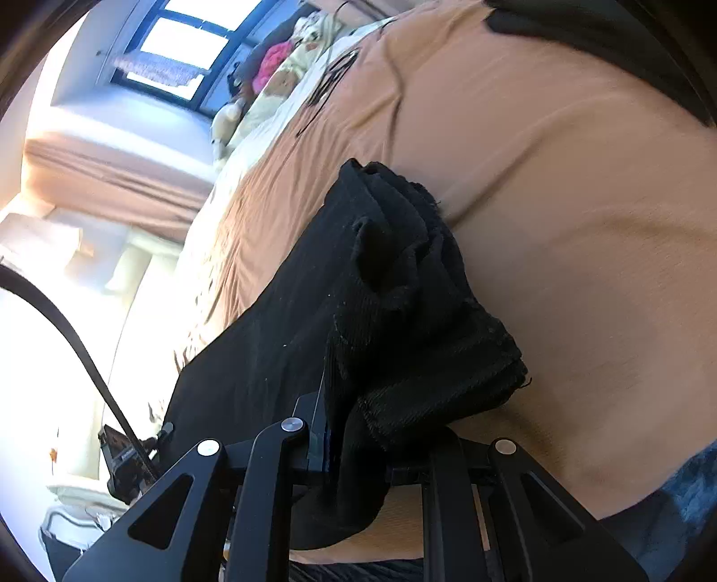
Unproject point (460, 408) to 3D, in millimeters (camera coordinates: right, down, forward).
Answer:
(28, 29, 71)

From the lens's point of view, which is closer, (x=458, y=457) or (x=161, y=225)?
(x=458, y=457)

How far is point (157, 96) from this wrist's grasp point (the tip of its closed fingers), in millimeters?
2906

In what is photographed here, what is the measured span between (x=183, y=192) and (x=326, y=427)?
188.3cm

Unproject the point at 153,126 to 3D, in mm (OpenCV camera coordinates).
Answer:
(-1358, -1173, 1256)

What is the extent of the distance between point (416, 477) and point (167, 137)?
2013 millimetres

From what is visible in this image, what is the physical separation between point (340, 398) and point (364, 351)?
0.017 m

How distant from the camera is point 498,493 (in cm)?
5.6

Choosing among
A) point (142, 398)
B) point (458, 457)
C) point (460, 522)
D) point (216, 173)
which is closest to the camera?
point (460, 522)

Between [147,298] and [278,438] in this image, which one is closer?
[278,438]

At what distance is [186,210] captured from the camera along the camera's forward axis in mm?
1561

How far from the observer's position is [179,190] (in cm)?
143.0

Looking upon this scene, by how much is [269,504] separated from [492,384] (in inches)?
2.54

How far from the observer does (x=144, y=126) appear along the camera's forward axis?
3.909ft

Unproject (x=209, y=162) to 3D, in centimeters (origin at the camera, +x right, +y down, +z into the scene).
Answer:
(-92.3, -88.3, 146.3)

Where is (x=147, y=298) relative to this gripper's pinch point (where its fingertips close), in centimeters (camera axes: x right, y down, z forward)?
(-119.8, -6.5, 118.7)

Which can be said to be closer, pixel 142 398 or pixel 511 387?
pixel 511 387

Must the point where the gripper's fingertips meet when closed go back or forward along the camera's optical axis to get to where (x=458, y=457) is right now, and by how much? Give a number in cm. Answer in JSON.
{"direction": "back", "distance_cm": 6.4}

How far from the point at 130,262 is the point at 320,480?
1.955 meters

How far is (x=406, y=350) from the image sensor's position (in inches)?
3.24

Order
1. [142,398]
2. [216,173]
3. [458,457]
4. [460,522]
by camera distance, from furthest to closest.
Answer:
[216,173] → [142,398] → [458,457] → [460,522]

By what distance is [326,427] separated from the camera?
8.5 cm

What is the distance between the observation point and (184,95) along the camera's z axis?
1.642m

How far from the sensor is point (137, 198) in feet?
4.472

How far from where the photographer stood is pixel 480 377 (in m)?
0.073

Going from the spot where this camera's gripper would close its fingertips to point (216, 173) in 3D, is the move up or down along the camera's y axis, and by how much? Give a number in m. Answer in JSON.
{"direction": "up", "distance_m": 0.856}

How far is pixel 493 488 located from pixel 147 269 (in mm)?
1933
